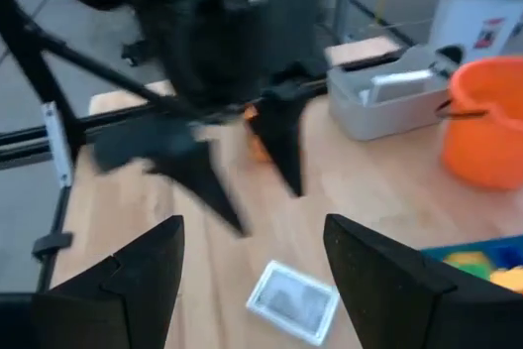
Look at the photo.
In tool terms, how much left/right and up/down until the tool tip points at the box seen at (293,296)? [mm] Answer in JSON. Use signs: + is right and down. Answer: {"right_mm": 72, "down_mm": 210}
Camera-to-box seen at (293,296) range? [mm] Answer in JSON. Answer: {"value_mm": 372}
